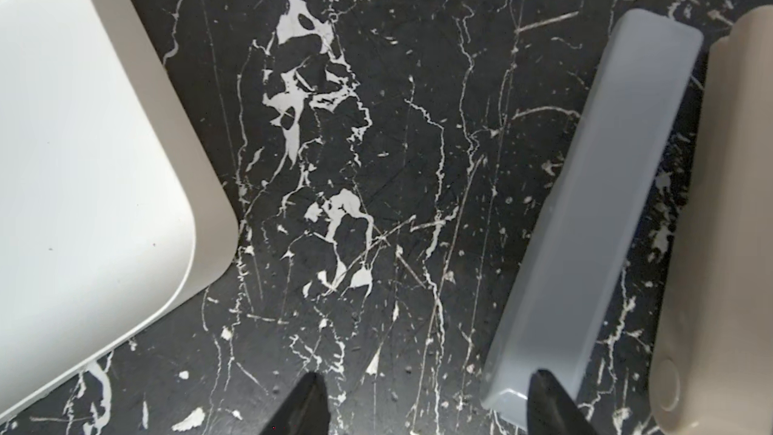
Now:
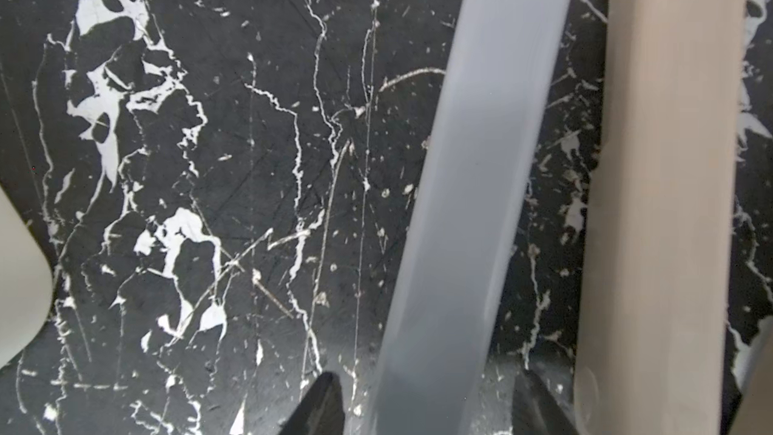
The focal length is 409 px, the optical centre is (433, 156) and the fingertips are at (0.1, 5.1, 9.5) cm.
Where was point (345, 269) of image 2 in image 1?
[471, 255]
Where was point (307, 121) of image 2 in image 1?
[452, 135]
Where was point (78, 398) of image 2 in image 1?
[249, 326]
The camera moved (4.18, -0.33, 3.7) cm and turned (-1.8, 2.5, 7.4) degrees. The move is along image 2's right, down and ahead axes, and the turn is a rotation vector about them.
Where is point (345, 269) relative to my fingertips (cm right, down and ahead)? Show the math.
Match in image 1: (471, 255)
Lens distortion: small
Corrected for the turn = (471, 255) rotated by (1.8, -2.5, -7.4) degrees = (464, 237)
Shift in x = 464 - 345 = 119 px
Pixels from centre = 464 - 433 = 31 px
Depth = (focal length · move right - pixels from centre · move ahead) / shift = (409 · 4.18 - 31 · 3.7) / 119 = (1709.62 - 114.7) / 119 = 1594.92 / 119 = 13.4 cm
Right of the camera ≈ -2.9 cm
Down from the camera ≈ 3.4 cm
Offset = (right, down, depth) - fingertips = (-2.9, 3.4, 13.4) - (0.1, 5.1, 9.5) = (-3.0, -1.7, 3.9) cm
Between the fingers? no
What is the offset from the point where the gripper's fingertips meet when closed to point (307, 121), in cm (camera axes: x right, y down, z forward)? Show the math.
Match in image 1: (452, 135)
Lens distortion: small
Corrected for the turn = (452, 135) rotated by (1.8, -2.5, -7.4) degrees = (431, 121)
Shift in x = 431 - 307 = 124 px
Pixels from centre = 431 - 433 = -2 px
Depth = (focal length · move right - pixels from centre · move ahead) / shift = (409 · 4.18 - (-2) · 3.7) / 124 = (1709.62 - (-7.4)) / 124 = 1717.02 / 124 = 13.8 cm
Right of the camera = (x - centre x) · depth / focal length = (307 - 433) · 13.8 / 409 = -4.3 cm
Down from the camera = (y - centre y) · depth / focal length = (121 - 156) · 13.8 / 409 = -1.2 cm
Offset = (right, down, depth) - fingertips = (-4.3, -1.2, 13.8) - (0.1, 5.1, 9.5) = (-4.4, -6.3, 4.3) cm
Between the fingers? no
